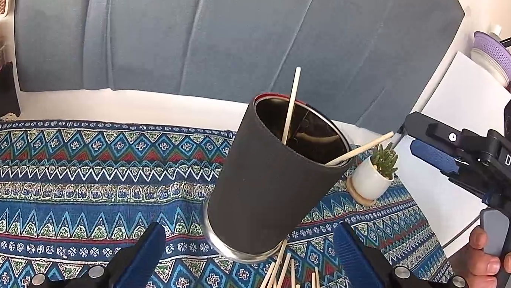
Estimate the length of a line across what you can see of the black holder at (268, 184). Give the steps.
Real span ≈ 19.6 cm
Edges: (208, 240), (319, 112)
Span in pixels = sqrt((319 - 208)^2 + (240 - 112)^2) = 169 px
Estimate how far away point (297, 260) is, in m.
0.28
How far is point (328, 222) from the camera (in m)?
0.36
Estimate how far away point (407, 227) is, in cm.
42.8
